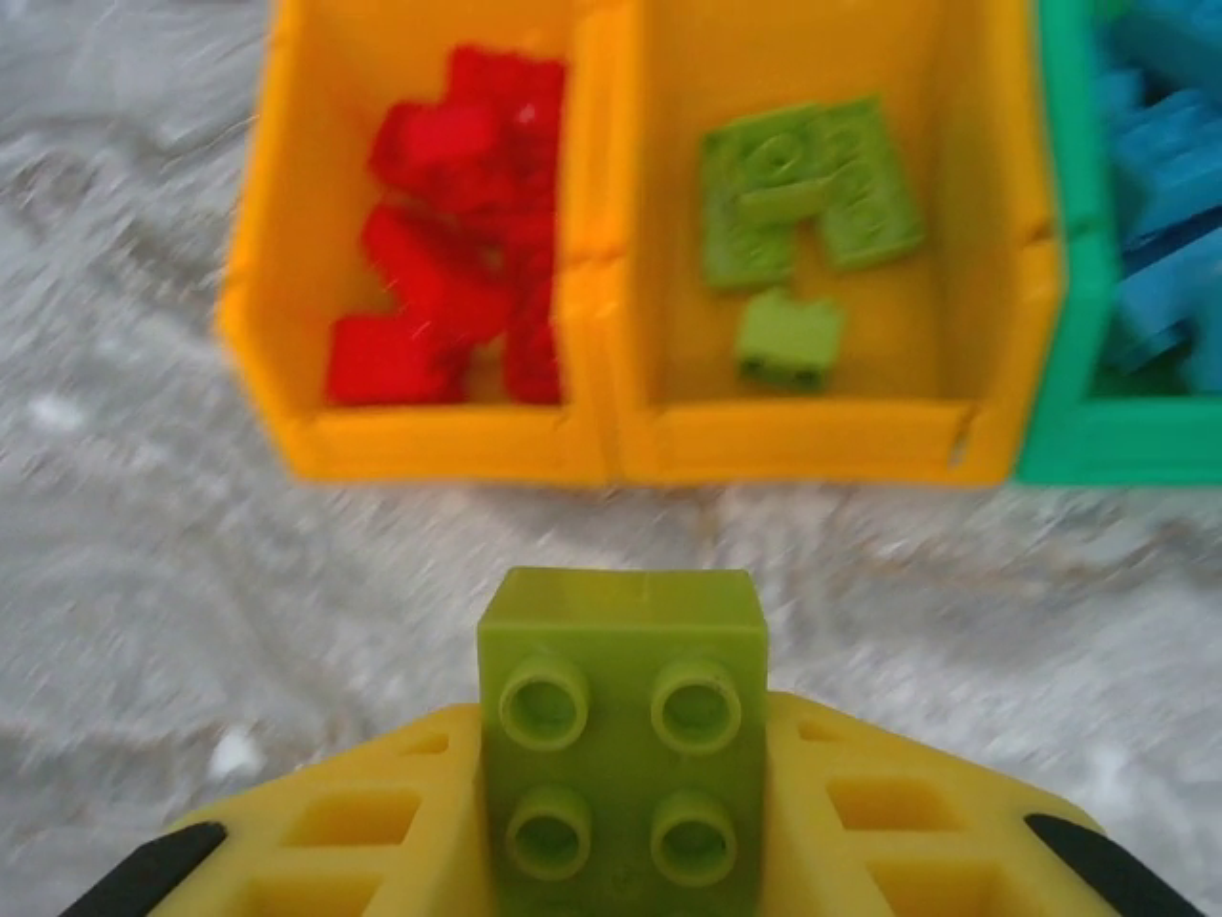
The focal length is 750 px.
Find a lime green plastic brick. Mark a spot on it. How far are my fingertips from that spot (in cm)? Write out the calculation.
Where the fingertips would meet: at (622, 741), depth: about 9.3 cm
Lime green plastic brick: at (621, 679), depth: about 7.8 cm
Forward = object depth - fingertip depth = 7.8 - 9.3 = -1.5 cm
Right of the fingertips: about 0.0 cm
Down from the fingertips: about -1.2 cm
Straight-line distance = sqrt(forward^2 + right^2 + down^2) = sqrt((-1.5)^2 + 0.0^2 + (-1.2)^2) = 1.9 cm
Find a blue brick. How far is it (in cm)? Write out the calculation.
Location: (1169, 144)
Edge pixels: (1166, 98), (1166, 228)
Span in the image = 228 - 98 = 130 px
Actual span: about 3.9 cm
Distance from the camera = focal length * actual span / span in the image = 750 * 3.9 / 130 = 22.5 cm
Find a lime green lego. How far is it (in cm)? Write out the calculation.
Location: (787, 348)
Edge pixels: (739, 328), (836, 350)
Span in the image = sqrt((836 - 739)^2 + (350 - 328)^2) = 99 px
Actual span: about 3.2 cm
Distance from the camera = focal length * actual span / span in the image = 750 * 3.2 / 99 = 24.2 cm
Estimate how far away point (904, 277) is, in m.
0.271
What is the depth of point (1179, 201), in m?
0.220
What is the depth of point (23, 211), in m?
0.365
